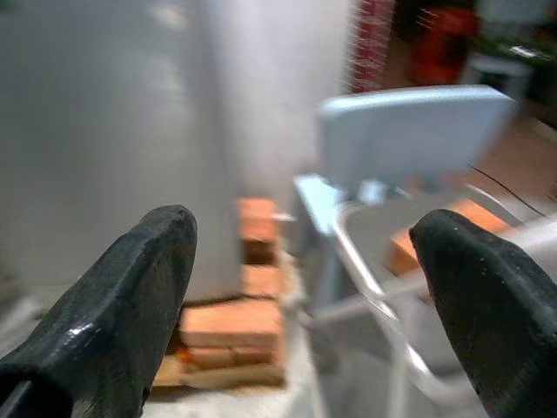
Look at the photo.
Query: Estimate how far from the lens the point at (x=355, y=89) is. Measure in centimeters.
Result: Approximately 92.1 cm
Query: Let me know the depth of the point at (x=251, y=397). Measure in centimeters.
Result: Approximately 82.4 cm
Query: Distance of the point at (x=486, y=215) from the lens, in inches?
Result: Approximately 24.6 in
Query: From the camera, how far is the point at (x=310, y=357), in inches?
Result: Approximately 35.1 in
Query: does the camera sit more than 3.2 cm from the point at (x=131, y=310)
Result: Yep
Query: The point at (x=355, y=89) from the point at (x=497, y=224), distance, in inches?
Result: Approximately 19.5 in
